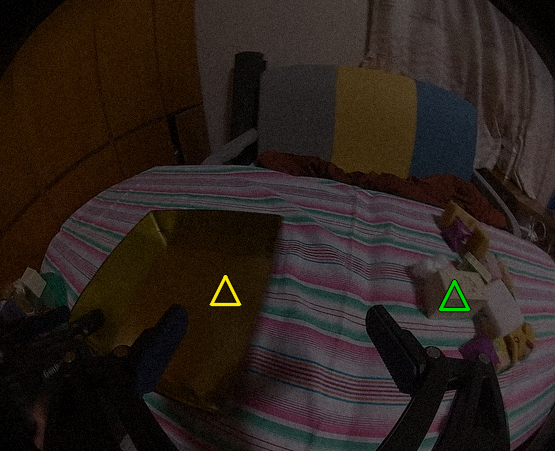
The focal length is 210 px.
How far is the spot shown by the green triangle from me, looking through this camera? about 0.189m
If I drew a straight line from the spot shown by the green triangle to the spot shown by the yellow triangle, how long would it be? about 0.306m
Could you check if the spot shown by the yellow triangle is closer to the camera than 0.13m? no
